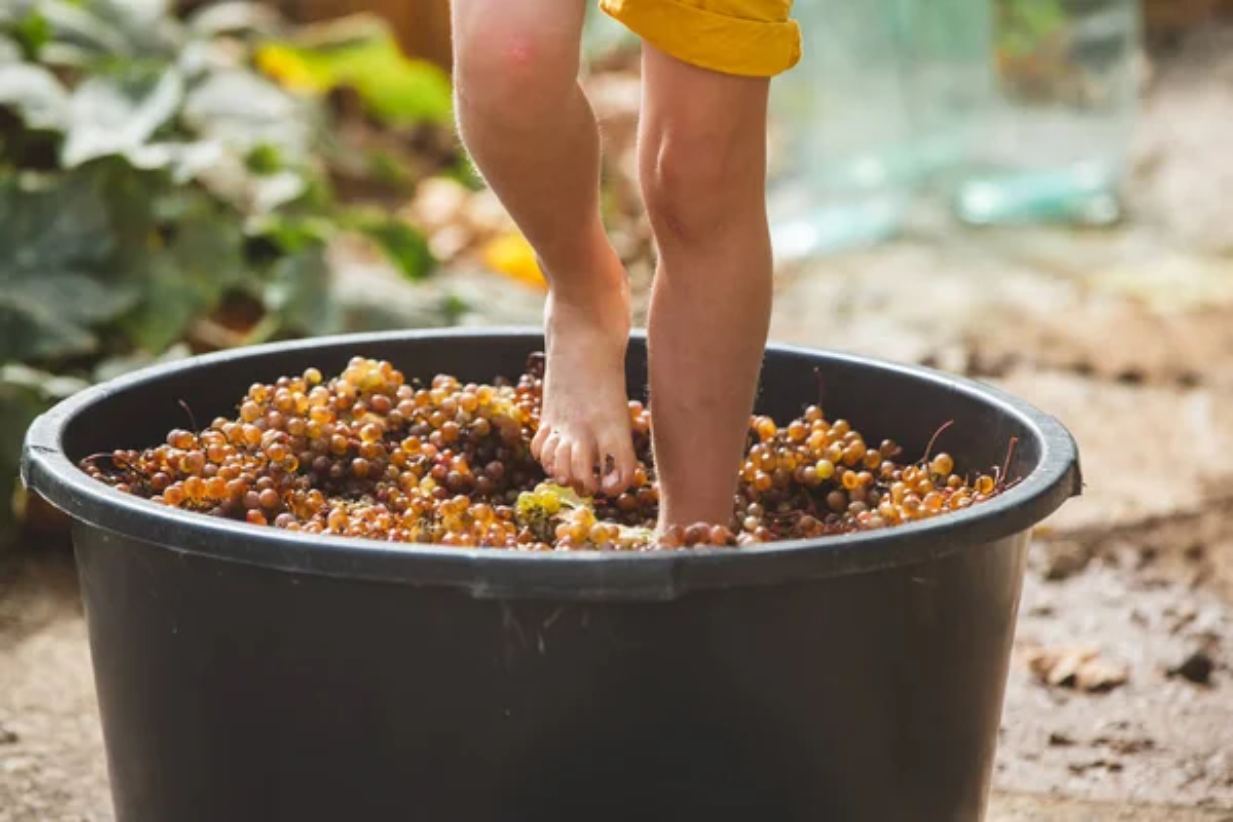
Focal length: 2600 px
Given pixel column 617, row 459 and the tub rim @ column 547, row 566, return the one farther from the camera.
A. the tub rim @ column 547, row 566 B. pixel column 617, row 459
B
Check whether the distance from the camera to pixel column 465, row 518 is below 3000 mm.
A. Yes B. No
A
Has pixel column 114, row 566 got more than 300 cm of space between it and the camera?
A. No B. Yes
A
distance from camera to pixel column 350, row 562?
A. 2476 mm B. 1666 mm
B
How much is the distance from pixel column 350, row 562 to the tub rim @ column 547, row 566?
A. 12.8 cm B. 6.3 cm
A
